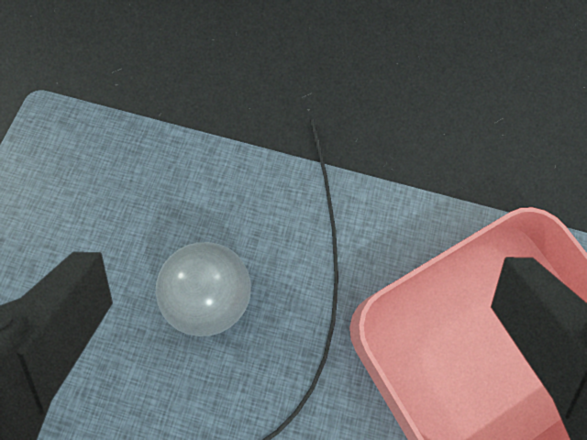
The z-distance from the camera to pixel (564,230) is 310 mm.
The tray at (463,337) is at a depth of 323 mm.
Between the ball at (203,289) and pixel (350,350), the one lying at greater depth is pixel (350,350).
Along the camera's viewing axis, pixel (94,377) is 311 mm out.
